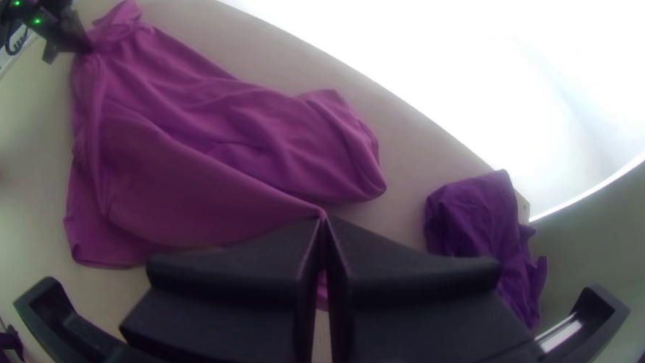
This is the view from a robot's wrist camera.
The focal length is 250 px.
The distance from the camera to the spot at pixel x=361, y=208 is 283 millimeters.
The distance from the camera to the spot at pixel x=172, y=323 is 33 millimeters.
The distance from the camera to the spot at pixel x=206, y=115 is 262 millimeters.
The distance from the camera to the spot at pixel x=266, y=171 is 236 millimeters.
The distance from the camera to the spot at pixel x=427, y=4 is 364 millimeters.
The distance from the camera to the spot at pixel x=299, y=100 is 264 millimeters.
